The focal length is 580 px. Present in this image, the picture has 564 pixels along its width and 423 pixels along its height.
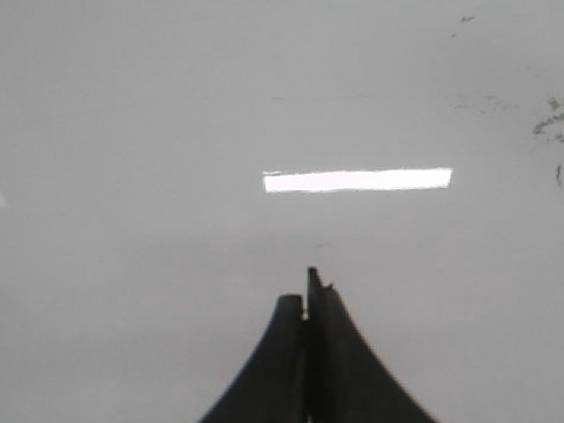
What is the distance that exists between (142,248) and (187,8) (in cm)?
16.7

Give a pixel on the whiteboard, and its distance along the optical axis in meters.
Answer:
(105, 51), 0.400 meters

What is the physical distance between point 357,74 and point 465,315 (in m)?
0.172

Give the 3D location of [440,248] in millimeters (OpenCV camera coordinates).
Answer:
(102, 24, 373)

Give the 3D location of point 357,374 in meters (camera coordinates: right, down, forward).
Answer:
(0.011, 0.023, 0.083)

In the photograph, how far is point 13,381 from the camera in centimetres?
38.3

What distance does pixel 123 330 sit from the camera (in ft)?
1.253

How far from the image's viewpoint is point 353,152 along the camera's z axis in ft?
1.252

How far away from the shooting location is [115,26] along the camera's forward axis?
0.401 m

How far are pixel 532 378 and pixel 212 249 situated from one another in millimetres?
219

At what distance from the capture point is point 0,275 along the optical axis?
39.1cm

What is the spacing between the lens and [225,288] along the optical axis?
14.94 inches

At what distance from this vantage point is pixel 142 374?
0.379m

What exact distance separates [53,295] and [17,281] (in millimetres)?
26

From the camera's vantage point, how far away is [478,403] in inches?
14.52
